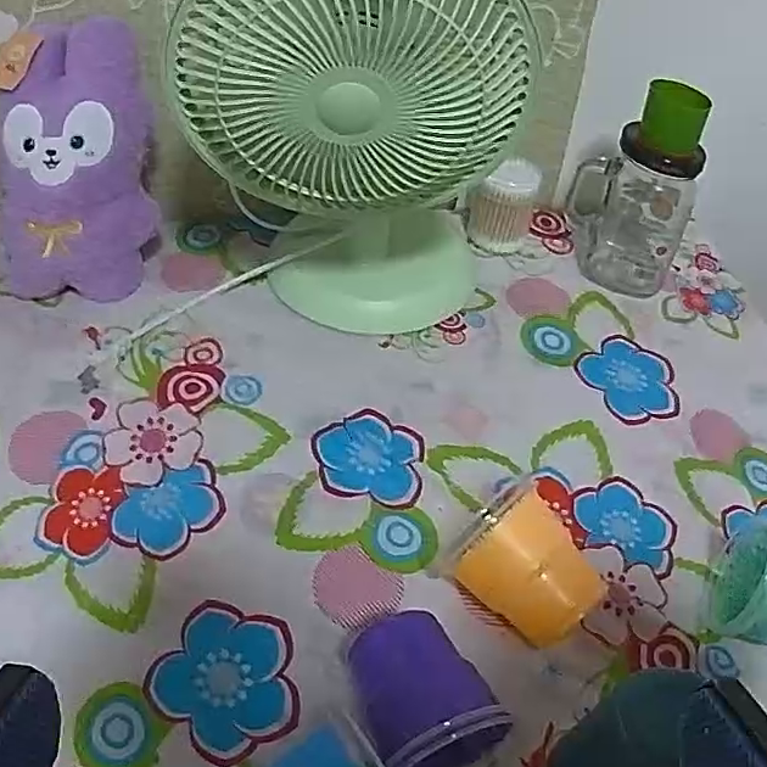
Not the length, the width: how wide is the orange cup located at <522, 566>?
7.9 centimetres
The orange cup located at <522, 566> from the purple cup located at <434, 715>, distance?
10.1 centimetres
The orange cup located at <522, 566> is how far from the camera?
38.8 centimetres
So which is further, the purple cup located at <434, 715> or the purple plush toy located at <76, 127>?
The purple plush toy
